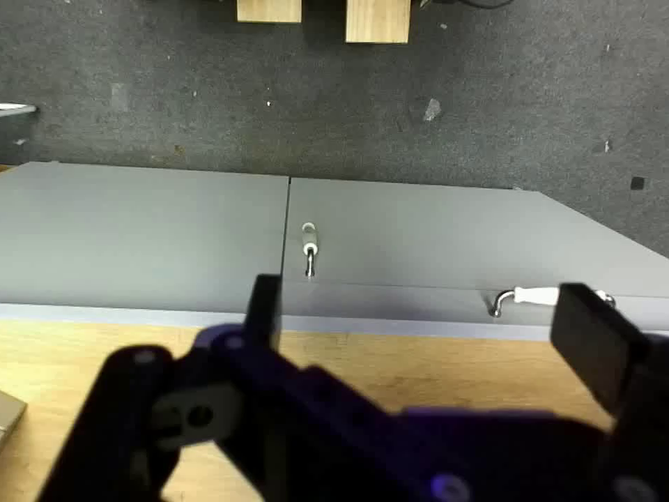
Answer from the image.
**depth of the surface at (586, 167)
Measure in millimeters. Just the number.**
1298

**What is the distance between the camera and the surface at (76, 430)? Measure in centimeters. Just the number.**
9.1

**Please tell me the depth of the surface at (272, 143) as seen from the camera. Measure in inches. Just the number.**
48.7

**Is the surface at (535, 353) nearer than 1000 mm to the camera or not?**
Yes.

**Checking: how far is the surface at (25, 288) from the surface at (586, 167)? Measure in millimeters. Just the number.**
1253

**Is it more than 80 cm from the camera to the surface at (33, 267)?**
No.

